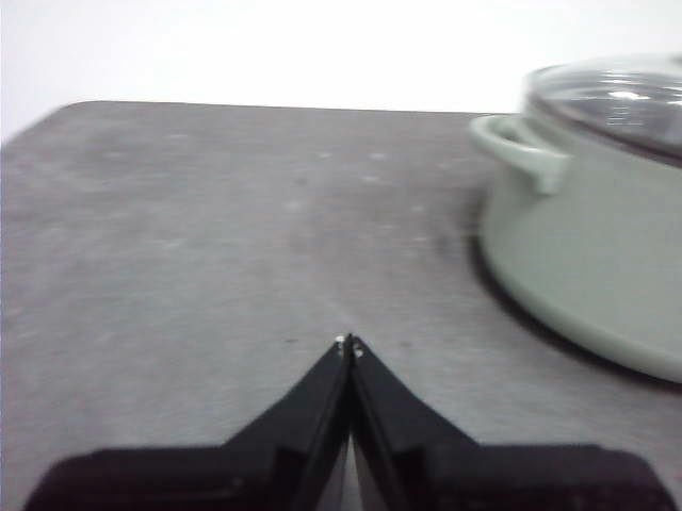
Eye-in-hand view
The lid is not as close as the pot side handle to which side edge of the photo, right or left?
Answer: left
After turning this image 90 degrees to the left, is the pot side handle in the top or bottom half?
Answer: top
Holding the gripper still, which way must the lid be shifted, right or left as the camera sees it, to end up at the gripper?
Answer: left
